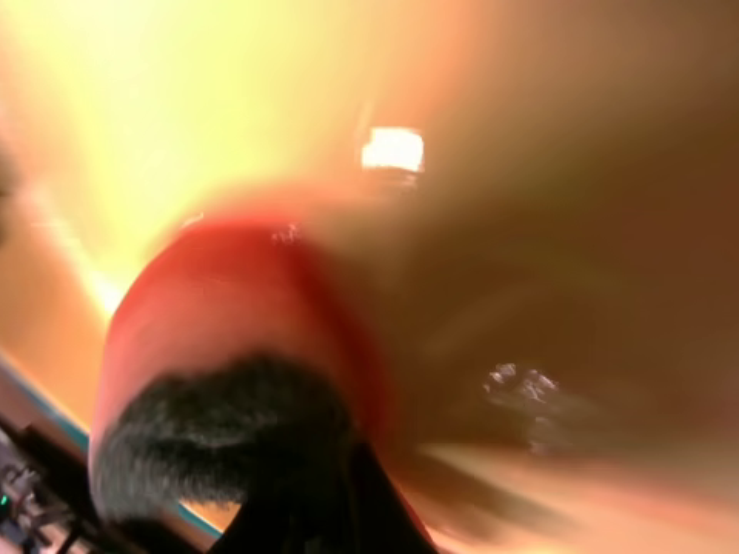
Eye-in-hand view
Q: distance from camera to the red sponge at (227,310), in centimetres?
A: 8.5 cm
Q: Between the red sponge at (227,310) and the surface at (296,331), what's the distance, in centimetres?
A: 1.4 cm
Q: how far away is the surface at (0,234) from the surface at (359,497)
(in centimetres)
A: 8.0 cm
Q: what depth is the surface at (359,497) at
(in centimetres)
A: 6.7 cm
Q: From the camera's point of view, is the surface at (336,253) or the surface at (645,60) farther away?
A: the surface at (336,253)
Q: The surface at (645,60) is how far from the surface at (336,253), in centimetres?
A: 4.6 cm
